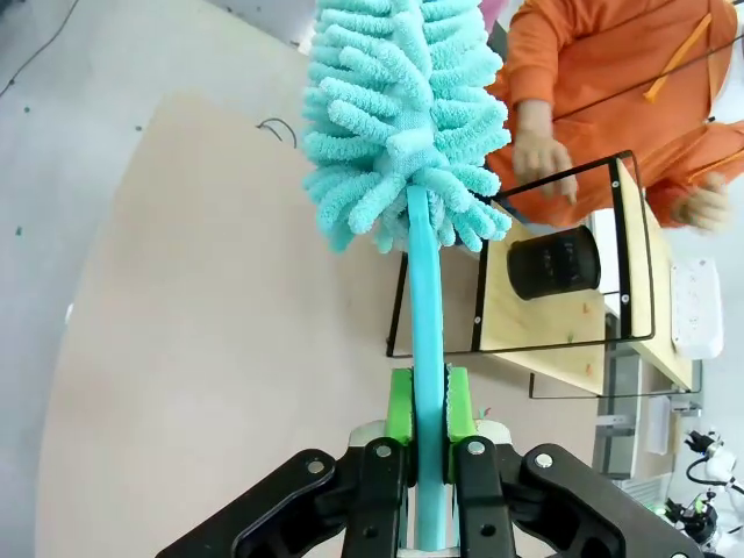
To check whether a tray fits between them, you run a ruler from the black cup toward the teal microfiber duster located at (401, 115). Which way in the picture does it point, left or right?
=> left
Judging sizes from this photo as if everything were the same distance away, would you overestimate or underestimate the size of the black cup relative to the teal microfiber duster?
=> underestimate
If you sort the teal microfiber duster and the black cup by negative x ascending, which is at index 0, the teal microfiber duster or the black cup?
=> the black cup
